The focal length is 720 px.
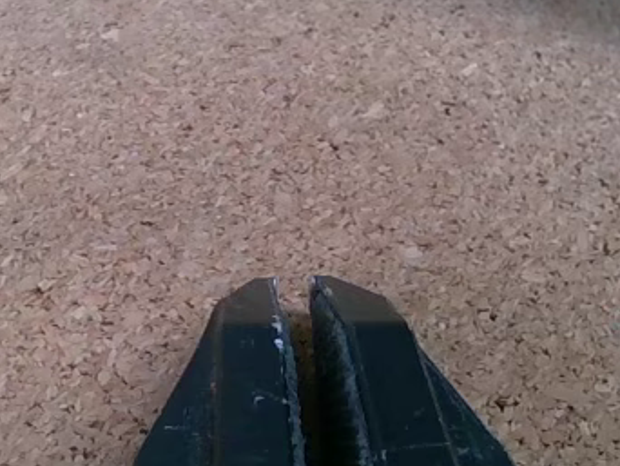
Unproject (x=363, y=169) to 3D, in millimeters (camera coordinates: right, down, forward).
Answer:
(9, -11, 134)

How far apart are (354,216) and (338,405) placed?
50 mm

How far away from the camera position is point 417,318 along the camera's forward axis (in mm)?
113

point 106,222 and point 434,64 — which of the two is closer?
point 106,222

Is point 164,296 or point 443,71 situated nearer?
point 164,296

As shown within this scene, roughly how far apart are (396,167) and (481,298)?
31mm

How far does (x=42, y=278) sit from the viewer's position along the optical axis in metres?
0.112

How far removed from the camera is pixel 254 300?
95 mm

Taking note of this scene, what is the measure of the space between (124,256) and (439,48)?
0.283ft

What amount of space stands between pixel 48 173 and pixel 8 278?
0.025 meters

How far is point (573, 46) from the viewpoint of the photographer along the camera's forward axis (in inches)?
6.48

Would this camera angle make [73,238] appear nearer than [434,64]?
Yes

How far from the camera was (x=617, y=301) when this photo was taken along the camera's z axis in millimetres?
118

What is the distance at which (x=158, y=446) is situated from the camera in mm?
72

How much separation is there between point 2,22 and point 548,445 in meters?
0.143

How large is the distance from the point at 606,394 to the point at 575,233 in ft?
0.101

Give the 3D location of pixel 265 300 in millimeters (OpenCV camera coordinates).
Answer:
(-6, 9, 95)

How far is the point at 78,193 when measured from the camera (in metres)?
0.125

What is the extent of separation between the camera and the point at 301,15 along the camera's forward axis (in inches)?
6.60

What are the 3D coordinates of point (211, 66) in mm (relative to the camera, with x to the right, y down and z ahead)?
(-21, -36, 153)

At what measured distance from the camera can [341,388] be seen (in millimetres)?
79
